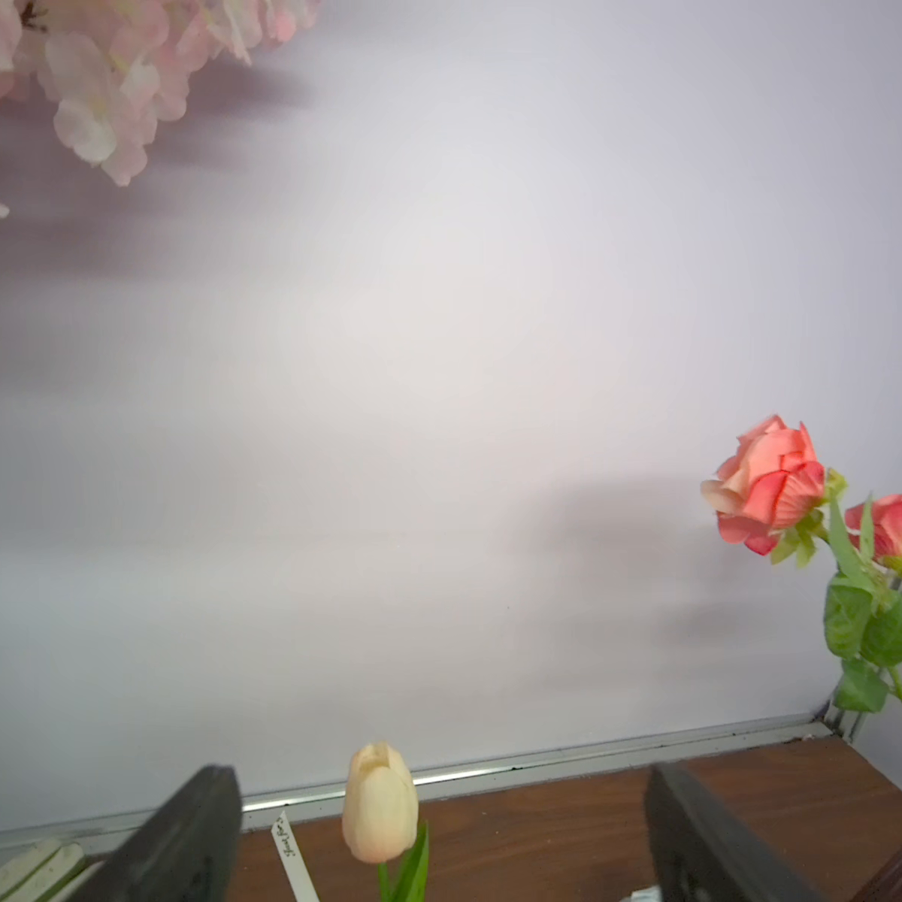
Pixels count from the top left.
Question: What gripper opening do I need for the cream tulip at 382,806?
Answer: Around 0.032 m, I'd say.

